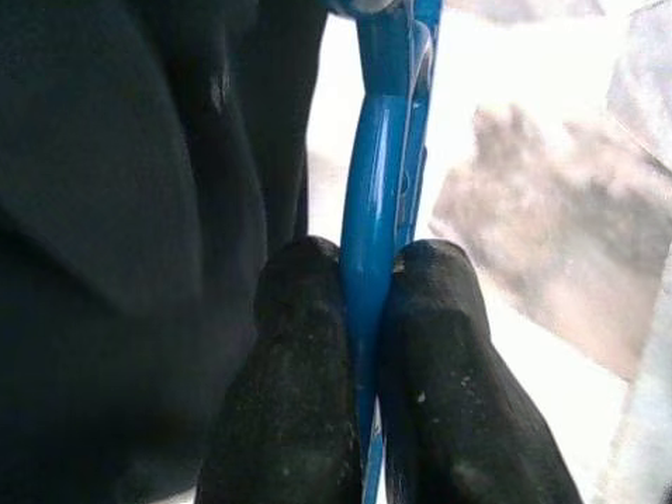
Could you check if the spot at [671, 97] is closer to the camera than 100 centimetres? Yes or no?
Yes.
What's the depth of the spot at [399, 11] in this frame in centimetres?
The depth of the spot at [399, 11] is 7.5 centimetres.
which of the spot at [565, 198] and the spot at [485, 323] does the camera see from farther away
Looking at the spot at [565, 198] and the spot at [485, 323], the one further back is the spot at [565, 198].
From this vantage point, how far off is the spot at [630, 129] in centimetres?
Along the camera's viewing axis, the spot at [630, 129] is 78.8 centimetres out.
What depth would a depth sensor at the camera report for the spot at [342, 298] in centimetres?
The spot at [342, 298] sits 8.2 centimetres from the camera.
How far is it from the spot at [671, 97] over to the spot at [630, 129] in centimetres?
The direct distance between the spot at [671, 97] and the spot at [630, 129] works out to 8.3 centimetres.
